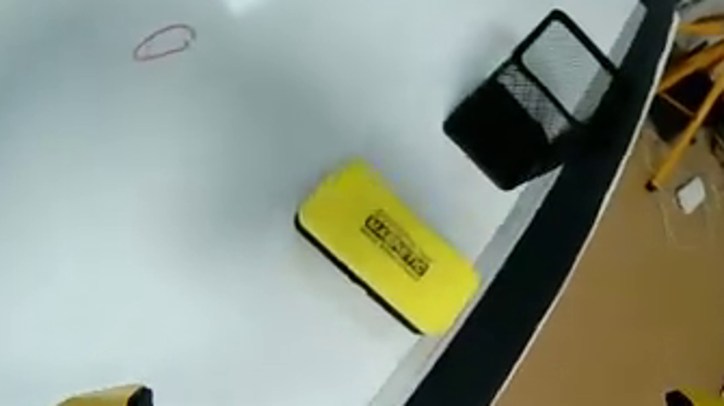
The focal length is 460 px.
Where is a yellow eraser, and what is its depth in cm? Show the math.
Location: (353, 217)
Endpoints: (321, 185), (456, 315)
Apparent span = sqrt((456 - 321)^2 + (315 - 185)^2) = 187 px
Actual span: about 10.7 cm
Distance = focal length * actual span / apparent span = 460 * 10.7 / 187 = 26.3 cm
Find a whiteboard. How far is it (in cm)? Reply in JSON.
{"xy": [61, 130], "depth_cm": 21.7}
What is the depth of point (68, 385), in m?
0.182
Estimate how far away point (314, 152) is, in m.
0.282
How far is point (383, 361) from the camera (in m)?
0.261
